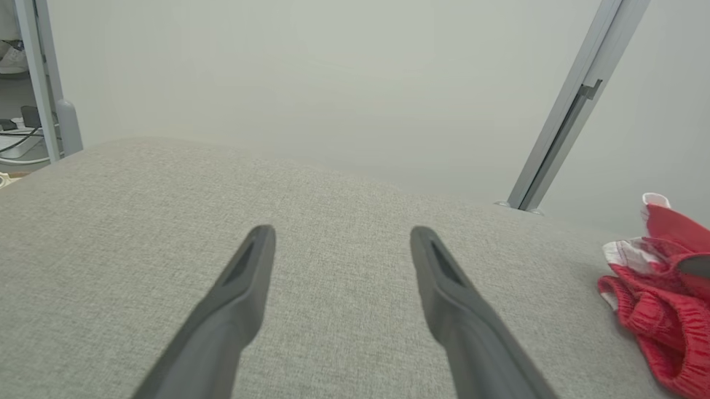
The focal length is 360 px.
Okay, how far behind the garment at <703, 331> does point <655, 84> sit? Give it in m. Roughly is fine.

0.39 m

Estimate how far from the lens point <71, 6> is. Give it in m. Roughly is fine.

0.68 m

Does point <304, 113> fall at a range of less than 0.3 m from the camera? Answer yes or no.

no

camera to point <440, 97> distance pls
Give it in m. Roughly is fine.

0.66 m

